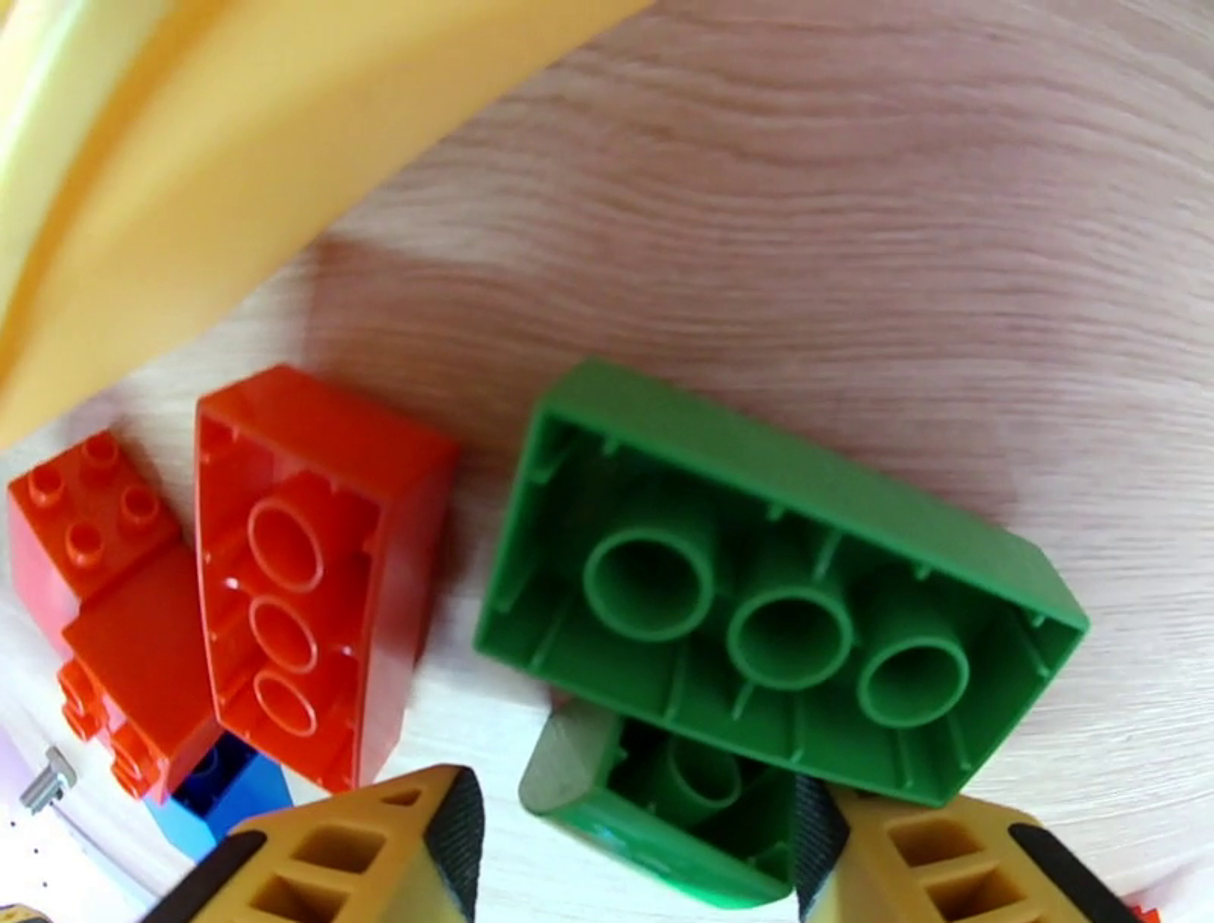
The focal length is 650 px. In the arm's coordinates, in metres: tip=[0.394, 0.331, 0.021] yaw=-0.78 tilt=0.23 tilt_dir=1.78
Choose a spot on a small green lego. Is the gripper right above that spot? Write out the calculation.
Small green lego: pixel (668, 806)
Going straight down, the gripper lands at: (642, 795)
Error right in the picture ≈ 0.005 m
Error up in the picture ≈ 0.011 m
Picture right, in the arm's axes = (cos(yaw), sin(yaw)) = (cos(-0.78), sin(-0.78)) = (0.711, -0.703)
Picture up, in the arm's axes = (-sin(yaw), cos(yaw)) = (0.703, 0.711)
Move = error right * picture right + error up * picture up = 0.005 * (0.711, -0.703) + 0.011 * (0.703, 0.711) = (0.011, 0.004) m
Target = tip + move = (0.394, 0.331) + (0.011, 0.004) = (0.405, 0.335) m
Distance to move = sqrt(0.011^2 + 0.004^2) = 0.012 m
Lined up (within 0.02 m)? 0.012 < 0.02, so yes
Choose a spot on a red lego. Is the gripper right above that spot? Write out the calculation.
Red lego: pixel (311, 571)
Going straight down, the gripper lands at: (642, 795)
Error right in the picture ≈ -0.042 m
Error up in the picture ≈ 0.041 m
Picture right, in the arm's axes = (cos(yaw), sin(yaw)) = (cos(-0.78), sin(-0.78)) = (0.711, -0.703)
Picture up, in the arm's axes = (-sin(yaw), cos(yaw)) = (0.703, 0.711)
Move = error right * picture right + error up * picture up = -0.042 * (0.711, -0.703) + 0.041 * (0.703, 0.711) = (-0.001, 0.059) m
Target = tip + move = (0.394, 0.331) + (-0.001, 0.059) = (0.393, 0.390) m
Distance to move = sqrt((-0.001)^2 + 0.059^2) = 0.059 m
Lined up (within 0.02 m)? 0.059 >= 0.02, so no
